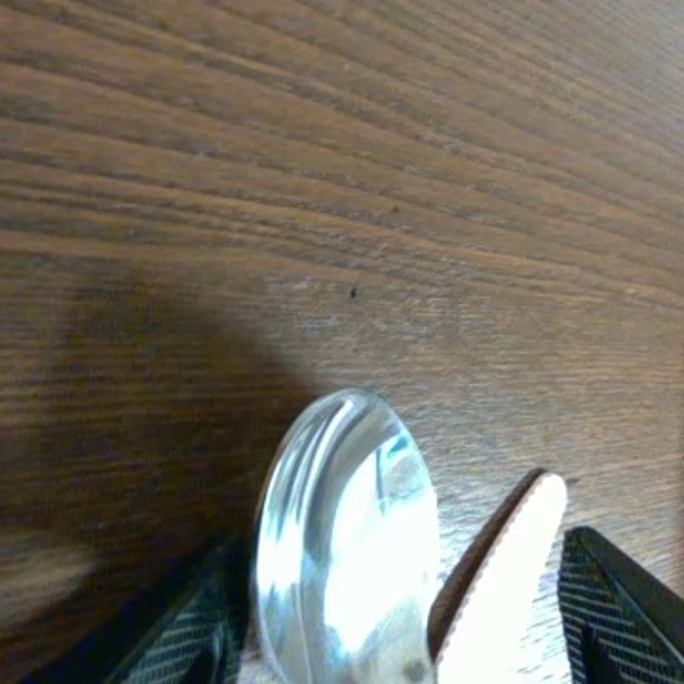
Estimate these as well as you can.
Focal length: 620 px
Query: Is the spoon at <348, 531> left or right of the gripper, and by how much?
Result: Left by 0.8 centimetres
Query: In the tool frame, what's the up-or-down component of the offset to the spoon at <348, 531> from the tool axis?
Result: Up by 0.2 centimetres
